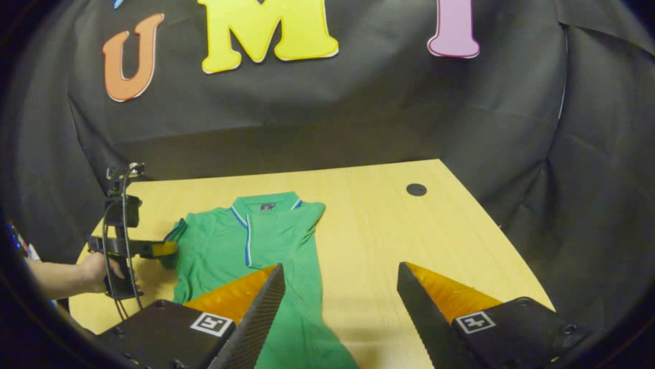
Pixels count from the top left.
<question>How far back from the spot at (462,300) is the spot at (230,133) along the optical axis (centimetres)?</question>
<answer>Around 49.1 cm.</answer>
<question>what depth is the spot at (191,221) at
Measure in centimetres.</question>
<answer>Around 50.7 cm.</answer>
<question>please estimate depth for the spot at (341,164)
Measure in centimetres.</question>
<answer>Around 67.4 cm.</answer>
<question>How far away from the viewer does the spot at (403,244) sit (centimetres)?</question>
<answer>Around 43.0 cm.</answer>
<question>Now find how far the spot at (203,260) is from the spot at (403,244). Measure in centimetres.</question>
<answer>Around 41.2 cm.</answer>
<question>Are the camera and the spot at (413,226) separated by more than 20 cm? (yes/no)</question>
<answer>Yes.</answer>
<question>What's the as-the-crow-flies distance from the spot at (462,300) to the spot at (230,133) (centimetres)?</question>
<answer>Around 63.4 cm.</answer>
